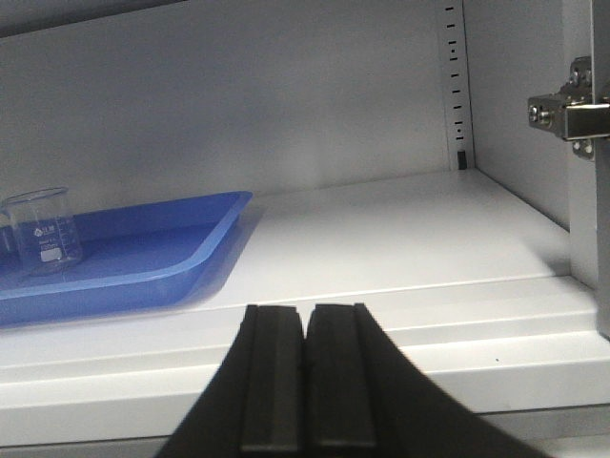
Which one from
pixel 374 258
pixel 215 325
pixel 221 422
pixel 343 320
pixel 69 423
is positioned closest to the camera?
pixel 221 422

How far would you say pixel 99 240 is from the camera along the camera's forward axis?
552 mm

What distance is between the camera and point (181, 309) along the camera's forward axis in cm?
33.6

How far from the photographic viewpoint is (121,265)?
44.7 cm

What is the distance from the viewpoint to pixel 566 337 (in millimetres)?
239

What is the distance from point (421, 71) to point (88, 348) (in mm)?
507

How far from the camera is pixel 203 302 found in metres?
0.341

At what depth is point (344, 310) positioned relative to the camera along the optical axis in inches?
4.51

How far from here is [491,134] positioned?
21.02 inches

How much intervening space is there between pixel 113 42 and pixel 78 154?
16.7cm

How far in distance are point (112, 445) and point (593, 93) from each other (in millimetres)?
300

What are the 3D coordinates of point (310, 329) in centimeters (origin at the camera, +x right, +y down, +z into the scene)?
(0.1, 2.5, 10.3)

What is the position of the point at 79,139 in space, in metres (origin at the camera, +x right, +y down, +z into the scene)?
(-0.323, -0.106, 0.685)

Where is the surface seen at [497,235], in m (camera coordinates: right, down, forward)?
(0.153, 0.017, 0.377)

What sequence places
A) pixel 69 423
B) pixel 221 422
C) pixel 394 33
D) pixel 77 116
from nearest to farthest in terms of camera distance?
pixel 221 422 < pixel 69 423 < pixel 394 33 < pixel 77 116

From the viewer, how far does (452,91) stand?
2.011ft

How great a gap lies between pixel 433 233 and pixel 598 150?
19.5 cm

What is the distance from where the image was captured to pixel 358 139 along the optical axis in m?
0.647

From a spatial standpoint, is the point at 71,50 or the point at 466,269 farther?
the point at 71,50

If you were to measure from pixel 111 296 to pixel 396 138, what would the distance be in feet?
1.431

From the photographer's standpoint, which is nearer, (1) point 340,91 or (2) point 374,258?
(2) point 374,258

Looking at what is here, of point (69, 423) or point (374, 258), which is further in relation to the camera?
point (374, 258)
